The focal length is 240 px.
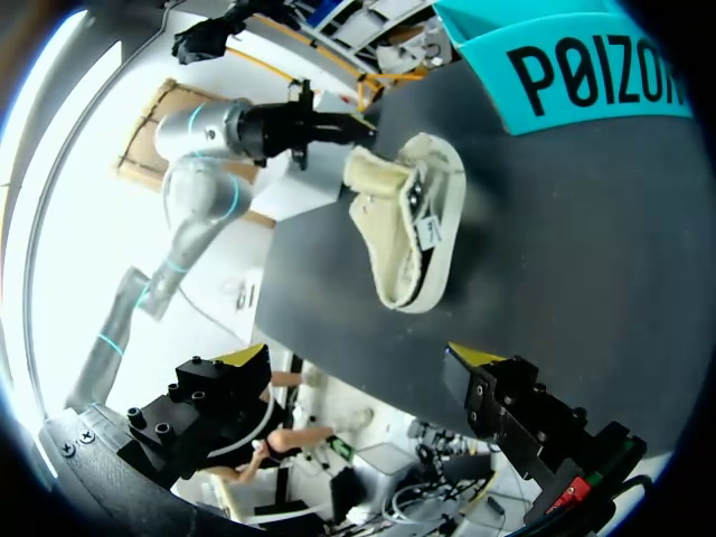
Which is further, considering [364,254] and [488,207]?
[364,254]

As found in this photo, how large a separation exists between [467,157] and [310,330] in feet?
1.424

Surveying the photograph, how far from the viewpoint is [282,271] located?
0.679m

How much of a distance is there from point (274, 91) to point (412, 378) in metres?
2.228

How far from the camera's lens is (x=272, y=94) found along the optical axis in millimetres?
1542

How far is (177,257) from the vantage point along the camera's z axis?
34.3cm

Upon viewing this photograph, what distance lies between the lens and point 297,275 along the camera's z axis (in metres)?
0.593

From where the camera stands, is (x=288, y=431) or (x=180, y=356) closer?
(x=288, y=431)

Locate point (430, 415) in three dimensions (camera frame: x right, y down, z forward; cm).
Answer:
(8.7, 18.2, 23.6)

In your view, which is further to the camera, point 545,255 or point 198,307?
point 198,307

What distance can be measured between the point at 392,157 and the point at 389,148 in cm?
3.1

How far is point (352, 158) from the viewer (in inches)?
10.38

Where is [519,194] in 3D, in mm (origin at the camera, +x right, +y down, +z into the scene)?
(193, -85, 226)

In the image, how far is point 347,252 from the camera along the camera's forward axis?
0.454 metres

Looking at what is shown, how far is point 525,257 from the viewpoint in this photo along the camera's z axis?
0.686ft

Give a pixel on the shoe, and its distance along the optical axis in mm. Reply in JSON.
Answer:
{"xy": [408, 218], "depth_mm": 238}

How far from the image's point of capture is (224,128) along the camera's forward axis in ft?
0.817

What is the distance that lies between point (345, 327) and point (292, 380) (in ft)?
3.993
